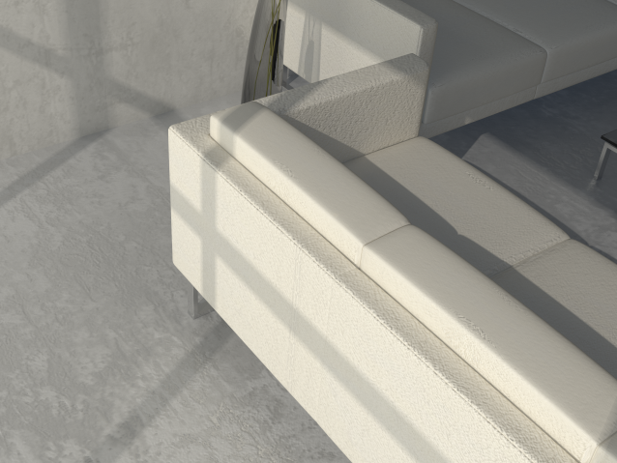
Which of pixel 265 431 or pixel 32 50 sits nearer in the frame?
pixel 265 431

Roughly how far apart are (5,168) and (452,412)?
77.3 inches

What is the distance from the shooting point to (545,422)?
1.39m

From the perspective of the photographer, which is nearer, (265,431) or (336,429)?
(336,429)

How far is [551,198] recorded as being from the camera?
2968 mm

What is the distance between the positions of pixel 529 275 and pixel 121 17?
1.67 meters

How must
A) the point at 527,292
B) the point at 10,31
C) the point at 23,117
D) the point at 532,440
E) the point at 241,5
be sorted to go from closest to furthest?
1. the point at 532,440
2. the point at 527,292
3. the point at 10,31
4. the point at 23,117
5. the point at 241,5

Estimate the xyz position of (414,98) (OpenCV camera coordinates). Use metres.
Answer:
(0.30, -0.38, 2.43)

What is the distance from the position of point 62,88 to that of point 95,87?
0.12 m

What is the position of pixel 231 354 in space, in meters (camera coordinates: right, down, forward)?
(-0.21, 0.33, 2.29)

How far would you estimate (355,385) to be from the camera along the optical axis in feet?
5.66

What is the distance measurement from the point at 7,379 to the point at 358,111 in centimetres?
115

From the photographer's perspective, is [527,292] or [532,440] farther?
[527,292]

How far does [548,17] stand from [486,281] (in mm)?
1974

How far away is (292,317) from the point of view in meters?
1.85

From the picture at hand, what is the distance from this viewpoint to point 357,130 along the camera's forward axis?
92.9 inches

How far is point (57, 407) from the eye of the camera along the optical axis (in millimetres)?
2106

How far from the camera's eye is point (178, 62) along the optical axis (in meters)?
3.15

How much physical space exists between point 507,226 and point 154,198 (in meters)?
1.19

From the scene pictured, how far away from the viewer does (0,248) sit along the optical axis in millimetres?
2559

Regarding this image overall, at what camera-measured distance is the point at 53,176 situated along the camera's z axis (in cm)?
287

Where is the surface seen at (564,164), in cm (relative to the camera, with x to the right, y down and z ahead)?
(93, -24, 315)

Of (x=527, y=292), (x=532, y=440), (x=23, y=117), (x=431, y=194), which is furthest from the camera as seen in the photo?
(x=23, y=117)
